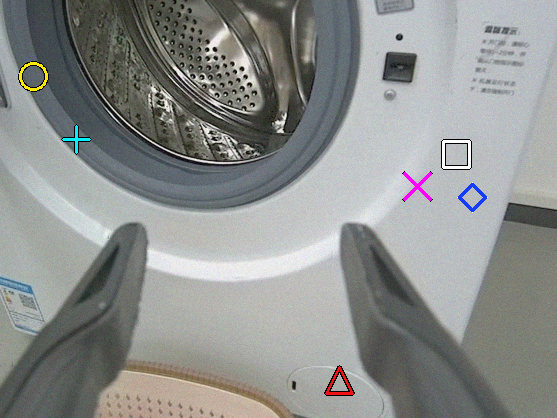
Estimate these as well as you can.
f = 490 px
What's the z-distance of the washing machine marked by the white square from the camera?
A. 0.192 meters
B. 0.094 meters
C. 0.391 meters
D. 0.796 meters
C
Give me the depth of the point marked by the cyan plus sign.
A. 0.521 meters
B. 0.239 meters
A
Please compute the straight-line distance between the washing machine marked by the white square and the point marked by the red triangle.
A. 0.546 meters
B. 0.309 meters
B
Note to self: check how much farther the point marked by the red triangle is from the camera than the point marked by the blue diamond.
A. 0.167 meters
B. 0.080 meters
A
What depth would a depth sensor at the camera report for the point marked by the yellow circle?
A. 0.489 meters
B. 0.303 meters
A
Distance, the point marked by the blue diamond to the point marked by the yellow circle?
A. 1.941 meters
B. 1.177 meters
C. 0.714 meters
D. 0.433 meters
D
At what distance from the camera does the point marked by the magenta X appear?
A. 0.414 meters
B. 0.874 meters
A
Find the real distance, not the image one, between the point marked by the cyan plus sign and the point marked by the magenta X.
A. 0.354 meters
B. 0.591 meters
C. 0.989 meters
A
